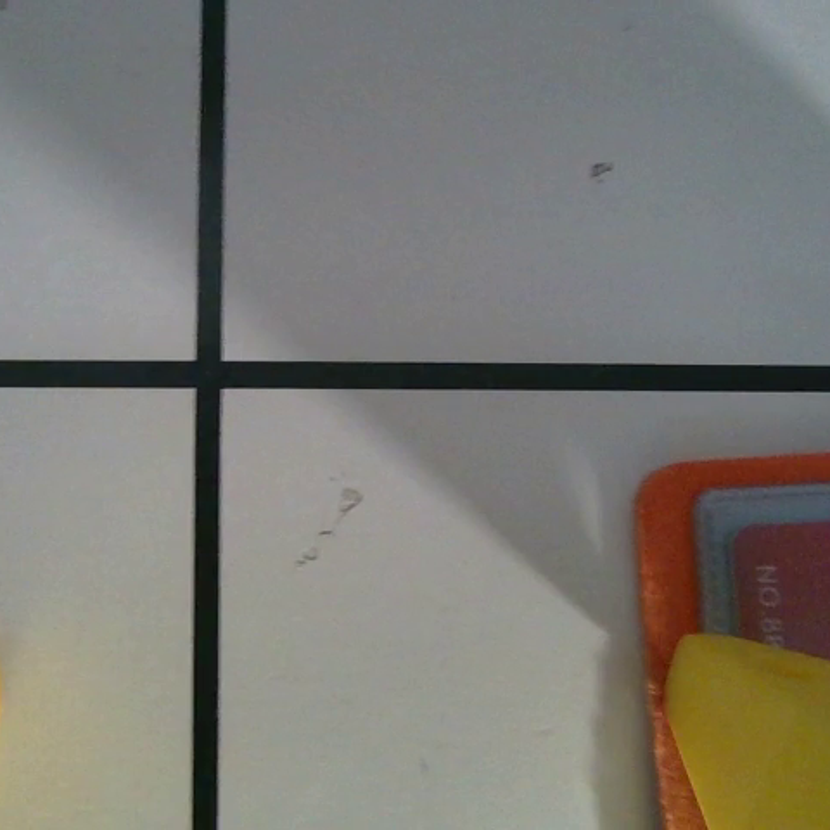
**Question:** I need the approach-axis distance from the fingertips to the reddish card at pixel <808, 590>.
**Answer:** Approx. 0.6 cm

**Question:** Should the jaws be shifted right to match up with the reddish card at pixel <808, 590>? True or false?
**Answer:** True

